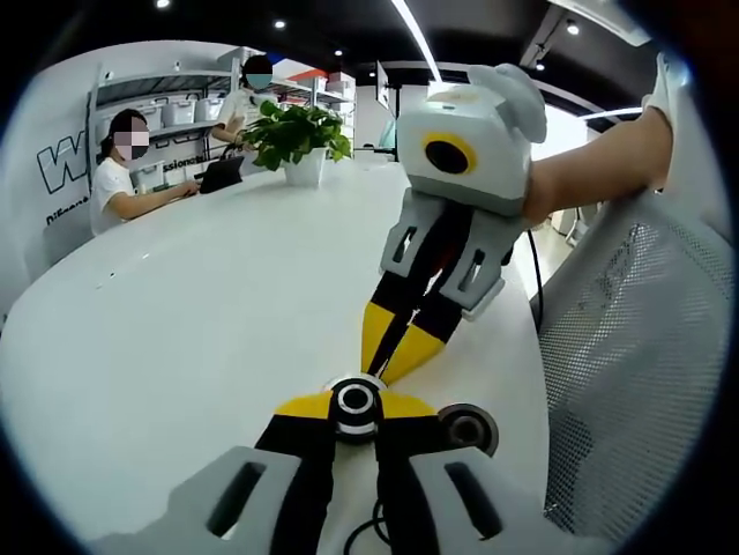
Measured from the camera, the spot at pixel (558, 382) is 0.156 meters away.
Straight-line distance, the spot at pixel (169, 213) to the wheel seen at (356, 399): 0.804 meters.
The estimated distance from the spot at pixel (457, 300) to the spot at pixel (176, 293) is 0.296 meters.
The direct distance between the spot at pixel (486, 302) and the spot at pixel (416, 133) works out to 0.095 meters.
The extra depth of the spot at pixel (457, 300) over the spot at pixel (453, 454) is 0.072 meters.
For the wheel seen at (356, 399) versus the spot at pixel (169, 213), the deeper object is the spot at pixel (169, 213).
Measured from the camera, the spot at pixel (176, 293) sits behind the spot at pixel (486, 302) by 0.106 meters.
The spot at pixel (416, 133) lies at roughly 0.095 meters from the camera.
